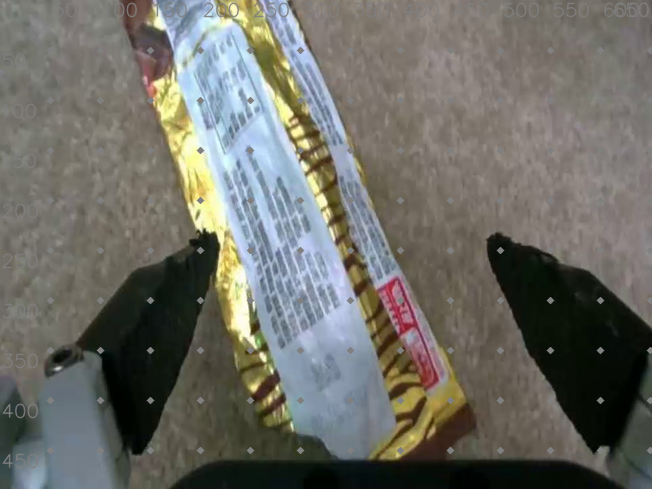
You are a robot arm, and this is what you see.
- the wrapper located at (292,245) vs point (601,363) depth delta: 0.044 m
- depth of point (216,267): 0.123 m
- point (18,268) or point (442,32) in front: point (18,268)
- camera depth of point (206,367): 0.118 m
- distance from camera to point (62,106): 0.134 m
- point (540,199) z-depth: 0.154 m
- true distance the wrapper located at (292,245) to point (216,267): 0.029 m
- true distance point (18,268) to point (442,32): 0.200 m
